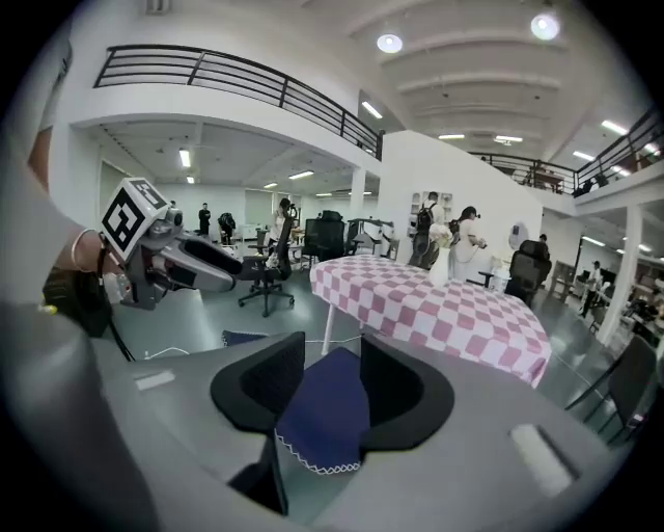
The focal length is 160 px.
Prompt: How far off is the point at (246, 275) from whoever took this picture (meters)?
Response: Estimated at 1.514 m.

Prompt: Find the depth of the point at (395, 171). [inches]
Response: Maybe 137.2 in.

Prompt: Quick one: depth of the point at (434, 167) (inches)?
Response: It's 111.9 in away.

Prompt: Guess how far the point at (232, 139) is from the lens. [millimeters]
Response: 2430 mm, roughly.

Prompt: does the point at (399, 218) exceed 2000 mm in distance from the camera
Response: Yes

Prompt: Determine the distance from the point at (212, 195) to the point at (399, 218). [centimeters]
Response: It comes to 629.8 cm.

